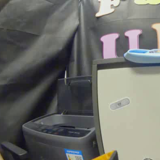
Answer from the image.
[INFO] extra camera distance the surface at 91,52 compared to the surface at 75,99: 22.4 cm
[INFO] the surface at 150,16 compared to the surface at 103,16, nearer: the surface at 150,16
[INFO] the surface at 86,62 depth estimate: 98.8 cm
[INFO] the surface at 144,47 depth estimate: 76.5 cm
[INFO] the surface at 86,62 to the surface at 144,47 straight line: 42.9 cm
